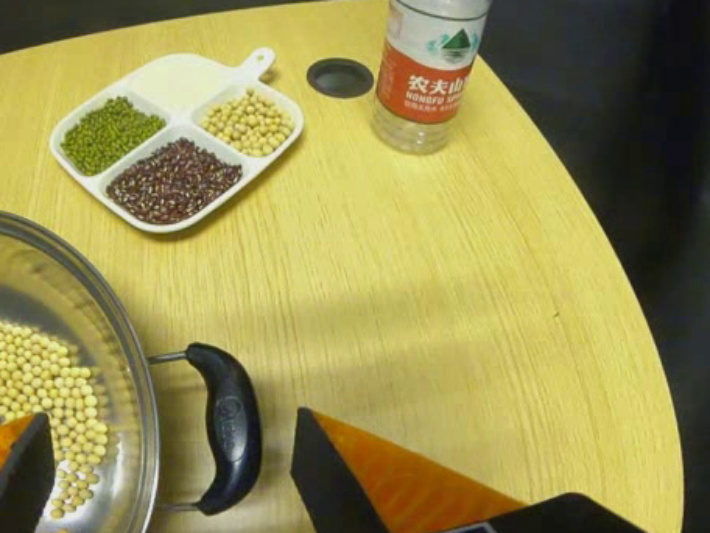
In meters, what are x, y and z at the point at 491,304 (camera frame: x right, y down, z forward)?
(0.083, 0.026, 0.295)

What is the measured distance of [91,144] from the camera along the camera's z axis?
1.044 feet

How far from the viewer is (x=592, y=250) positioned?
0.324 m

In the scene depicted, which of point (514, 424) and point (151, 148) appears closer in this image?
point (514, 424)

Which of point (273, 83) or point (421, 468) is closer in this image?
point (421, 468)

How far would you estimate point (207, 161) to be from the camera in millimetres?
318

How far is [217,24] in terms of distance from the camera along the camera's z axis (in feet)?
1.457

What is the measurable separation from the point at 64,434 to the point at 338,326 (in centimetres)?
16.4

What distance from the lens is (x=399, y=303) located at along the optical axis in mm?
289

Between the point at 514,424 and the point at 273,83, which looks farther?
the point at 273,83

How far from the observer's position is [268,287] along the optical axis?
0.286m

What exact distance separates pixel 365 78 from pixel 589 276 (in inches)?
9.91

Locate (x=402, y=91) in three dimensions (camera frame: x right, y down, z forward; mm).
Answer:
(37, -124, 307)

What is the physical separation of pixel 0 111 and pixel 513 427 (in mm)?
493

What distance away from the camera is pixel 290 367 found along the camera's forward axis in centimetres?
26.1

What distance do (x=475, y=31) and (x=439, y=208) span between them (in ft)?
0.420

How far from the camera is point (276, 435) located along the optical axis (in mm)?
241

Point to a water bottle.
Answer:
[436, 11]
